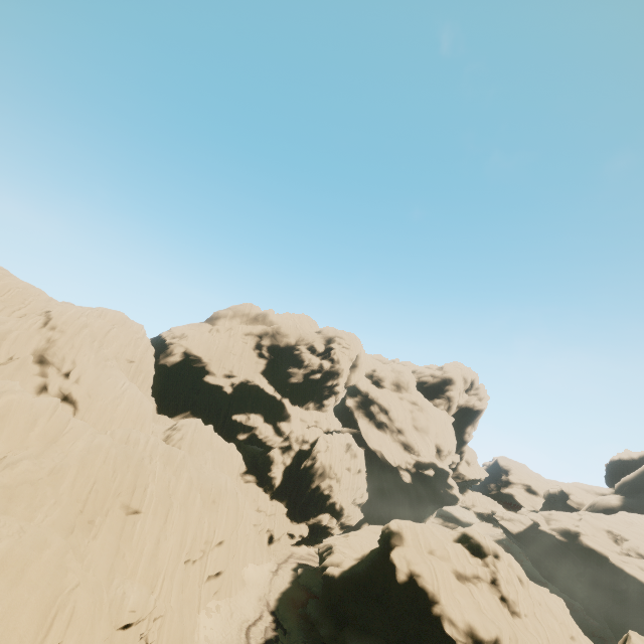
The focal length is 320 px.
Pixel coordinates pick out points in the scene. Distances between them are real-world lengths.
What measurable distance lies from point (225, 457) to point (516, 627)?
36.6 meters

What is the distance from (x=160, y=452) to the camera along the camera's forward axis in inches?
1212

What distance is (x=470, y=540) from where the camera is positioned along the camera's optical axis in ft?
103

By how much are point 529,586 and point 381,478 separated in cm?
3749

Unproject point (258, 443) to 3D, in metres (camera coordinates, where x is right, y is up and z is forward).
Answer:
(-10.61, -20.13, 53.47)

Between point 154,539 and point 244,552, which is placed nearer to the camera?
point 154,539

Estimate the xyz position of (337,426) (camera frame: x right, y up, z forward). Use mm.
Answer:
(2893, -19315, 59719)

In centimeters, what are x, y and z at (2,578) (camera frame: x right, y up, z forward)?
(-1126, -902, 1134)

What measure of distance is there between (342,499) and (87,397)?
136ft

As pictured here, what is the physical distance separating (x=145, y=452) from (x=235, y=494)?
1176 cm

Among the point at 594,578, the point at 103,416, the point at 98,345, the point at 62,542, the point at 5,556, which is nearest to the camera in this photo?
the point at 5,556

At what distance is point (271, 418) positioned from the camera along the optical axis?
5694 cm

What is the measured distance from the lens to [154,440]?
107 ft

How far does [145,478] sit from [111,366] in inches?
776

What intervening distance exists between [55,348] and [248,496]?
31.4 metres

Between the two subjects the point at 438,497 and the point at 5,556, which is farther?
the point at 438,497

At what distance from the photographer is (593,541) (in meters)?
49.4

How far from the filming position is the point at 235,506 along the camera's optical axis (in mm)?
34875

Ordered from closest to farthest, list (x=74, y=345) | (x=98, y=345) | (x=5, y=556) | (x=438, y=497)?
(x=5, y=556) → (x=74, y=345) → (x=98, y=345) → (x=438, y=497)

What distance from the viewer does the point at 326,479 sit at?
5359cm

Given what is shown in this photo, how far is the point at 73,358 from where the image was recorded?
35500mm

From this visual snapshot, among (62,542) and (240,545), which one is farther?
(240,545)

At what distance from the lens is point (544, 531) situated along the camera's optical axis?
2130 inches
